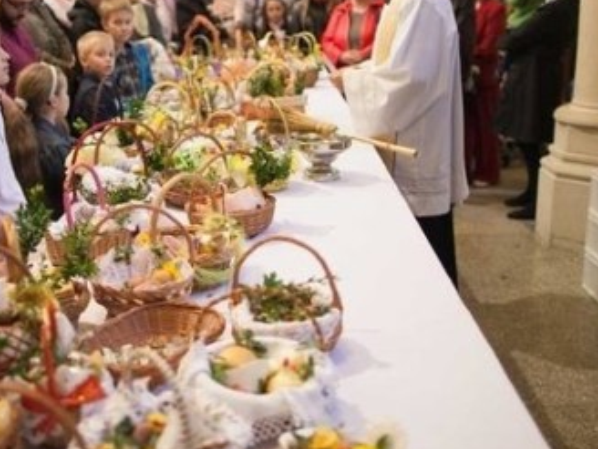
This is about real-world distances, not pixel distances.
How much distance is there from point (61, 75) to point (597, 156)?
343cm

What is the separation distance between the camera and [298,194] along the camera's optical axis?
11.2 ft

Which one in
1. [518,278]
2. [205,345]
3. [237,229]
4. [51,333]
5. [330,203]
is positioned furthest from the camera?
[518,278]

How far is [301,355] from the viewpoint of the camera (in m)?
1.71

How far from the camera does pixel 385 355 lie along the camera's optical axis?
2039 millimetres

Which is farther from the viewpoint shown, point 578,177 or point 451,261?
point 578,177

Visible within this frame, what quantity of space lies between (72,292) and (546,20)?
509 cm

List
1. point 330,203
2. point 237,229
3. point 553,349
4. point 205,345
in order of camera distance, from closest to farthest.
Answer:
point 205,345
point 237,229
point 330,203
point 553,349

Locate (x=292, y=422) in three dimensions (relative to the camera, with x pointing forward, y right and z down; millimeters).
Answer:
(1596, -16, 390)

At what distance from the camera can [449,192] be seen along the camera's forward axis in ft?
13.7

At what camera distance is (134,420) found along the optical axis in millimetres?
1457

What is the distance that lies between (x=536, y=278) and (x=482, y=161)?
2.31m

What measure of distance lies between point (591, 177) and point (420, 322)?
3.13 metres

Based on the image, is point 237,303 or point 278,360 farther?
point 237,303

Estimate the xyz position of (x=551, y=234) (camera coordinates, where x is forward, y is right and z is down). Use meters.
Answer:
(5.61, 1.67, 0.06)

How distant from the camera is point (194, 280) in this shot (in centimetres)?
234

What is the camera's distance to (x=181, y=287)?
2171mm

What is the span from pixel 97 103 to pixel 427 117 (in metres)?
1.75

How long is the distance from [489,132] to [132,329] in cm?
566

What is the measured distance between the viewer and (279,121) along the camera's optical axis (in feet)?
13.1

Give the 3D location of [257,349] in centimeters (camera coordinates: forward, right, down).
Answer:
(179, -9, 28)

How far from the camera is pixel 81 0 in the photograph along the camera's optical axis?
550 centimetres

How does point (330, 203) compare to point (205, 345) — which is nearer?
point (205, 345)
